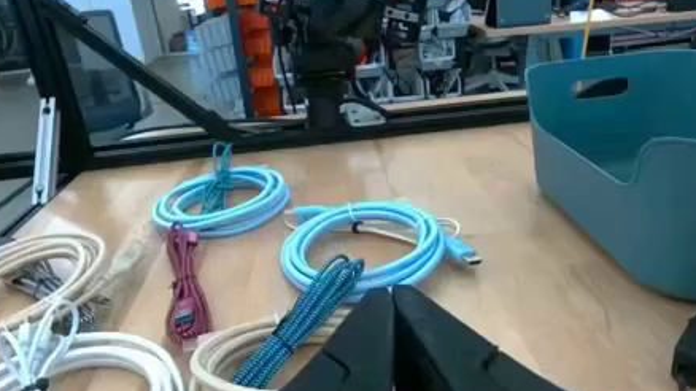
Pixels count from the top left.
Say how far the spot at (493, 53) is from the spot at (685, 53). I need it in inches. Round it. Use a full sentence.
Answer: A straight line from the spot at (493, 53) to the spot at (685, 53) would be 88 in long.
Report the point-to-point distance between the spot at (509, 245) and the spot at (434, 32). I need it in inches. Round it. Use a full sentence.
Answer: The 3D distance between the spot at (509, 245) and the spot at (434, 32) comes to 82 in.
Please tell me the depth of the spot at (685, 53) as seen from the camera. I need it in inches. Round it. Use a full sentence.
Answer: The picture puts the spot at (685, 53) at a depth of 20 in.
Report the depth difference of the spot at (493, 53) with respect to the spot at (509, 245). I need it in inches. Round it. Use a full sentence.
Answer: Depth-wise, the spot at (493, 53) exceeds the spot at (509, 245) by 87 in.
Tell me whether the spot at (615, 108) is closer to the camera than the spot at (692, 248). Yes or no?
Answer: no
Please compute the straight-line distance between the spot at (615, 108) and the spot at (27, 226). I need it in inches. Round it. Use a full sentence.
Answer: Measured point to point, the spot at (615, 108) and the spot at (27, 226) are 26 in apart.
